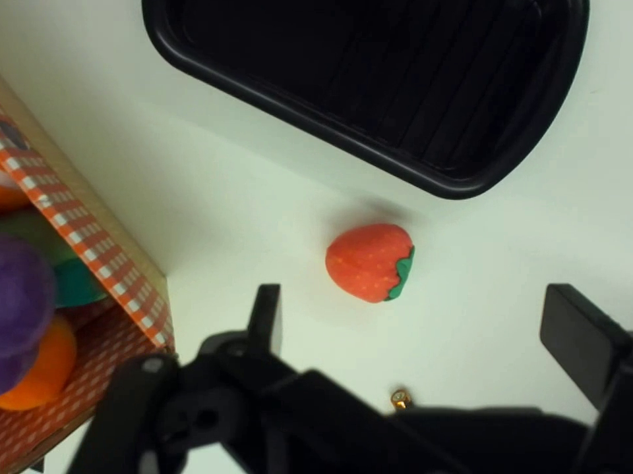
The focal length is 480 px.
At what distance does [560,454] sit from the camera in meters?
0.085

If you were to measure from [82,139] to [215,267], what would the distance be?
0.120 m

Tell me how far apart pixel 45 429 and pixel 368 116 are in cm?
25.9

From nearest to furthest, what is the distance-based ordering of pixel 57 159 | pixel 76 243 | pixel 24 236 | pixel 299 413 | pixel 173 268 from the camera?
pixel 299 413 → pixel 76 243 → pixel 24 236 → pixel 57 159 → pixel 173 268

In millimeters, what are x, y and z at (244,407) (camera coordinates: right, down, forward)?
(-16, 37, 105)

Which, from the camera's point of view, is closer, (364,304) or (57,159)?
(57,159)

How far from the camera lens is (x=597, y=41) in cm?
30.7

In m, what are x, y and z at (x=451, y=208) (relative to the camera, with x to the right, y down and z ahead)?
(0.092, -0.020, 0.330)

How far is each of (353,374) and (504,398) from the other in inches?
4.65

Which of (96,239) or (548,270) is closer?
(96,239)

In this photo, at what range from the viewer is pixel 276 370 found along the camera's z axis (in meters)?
0.107

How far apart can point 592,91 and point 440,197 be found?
12.4 cm

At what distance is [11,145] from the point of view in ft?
0.775

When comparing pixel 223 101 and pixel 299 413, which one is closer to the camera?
pixel 299 413

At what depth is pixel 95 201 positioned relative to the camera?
0.302 meters

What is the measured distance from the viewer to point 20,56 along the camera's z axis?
0.304 metres

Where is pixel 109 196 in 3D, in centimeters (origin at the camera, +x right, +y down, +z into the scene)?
(-13.8, -2.7, 32.3)

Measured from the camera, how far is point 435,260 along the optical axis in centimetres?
33.9

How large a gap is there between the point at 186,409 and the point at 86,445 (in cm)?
2.7

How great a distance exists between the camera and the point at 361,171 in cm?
32.3

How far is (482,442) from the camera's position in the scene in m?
0.088

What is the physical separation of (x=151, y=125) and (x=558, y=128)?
26.6 cm

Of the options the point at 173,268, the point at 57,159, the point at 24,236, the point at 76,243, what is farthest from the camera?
the point at 173,268
